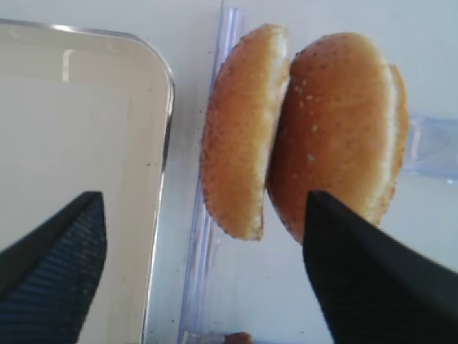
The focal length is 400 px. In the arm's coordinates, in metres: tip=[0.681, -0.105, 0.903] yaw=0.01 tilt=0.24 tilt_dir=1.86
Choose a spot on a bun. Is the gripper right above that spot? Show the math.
Bun: at (250, 83)
Going straight down, the gripper lands at: (208, 192)
Offset right in the image ≈ 0.013 m
Offset up in the image ≈ 0.041 m
Image right, in the arm's axes = (cos(yaw), sin(yaw)) = (cos(0.01), sin(0.01)) = (1.000, 0.010)
Image up, in the arm's axes = (-sin(yaw), cos(yaw)) = (-0.010, 1.000)
Move = offset right * image right + offset up * image up = 0.013 * (1.000, 0.010) + 0.041 * (-0.010, 1.000) = (0.013, 0.041) m
Target = tip + move = (0.681, -0.105) + (0.013, 0.041) = (0.694, -0.064) m
Distance to move = sqrt(0.013^2 + 0.041^2) = 0.043 m
Lined up (within 0.02 m)? 0.043 >= 0.02, so no
